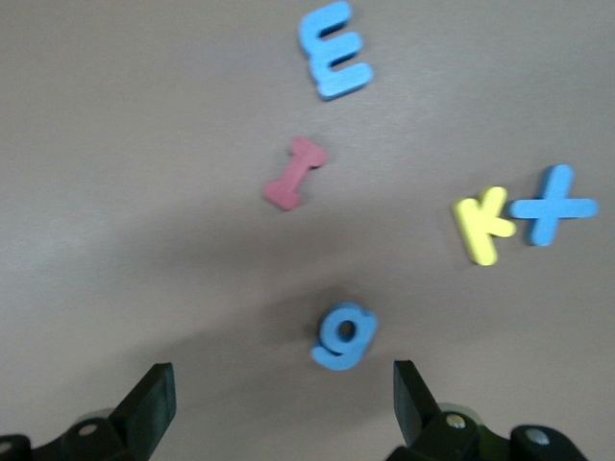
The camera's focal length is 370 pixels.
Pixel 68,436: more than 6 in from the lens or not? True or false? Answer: False.
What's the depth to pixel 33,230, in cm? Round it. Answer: 18 cm.
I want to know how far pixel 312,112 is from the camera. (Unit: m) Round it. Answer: 0.17 m.
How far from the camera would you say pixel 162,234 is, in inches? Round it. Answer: 7 in.
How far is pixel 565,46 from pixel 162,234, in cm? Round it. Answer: 20 cm.
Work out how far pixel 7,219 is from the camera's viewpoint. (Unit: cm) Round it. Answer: 18 cm.
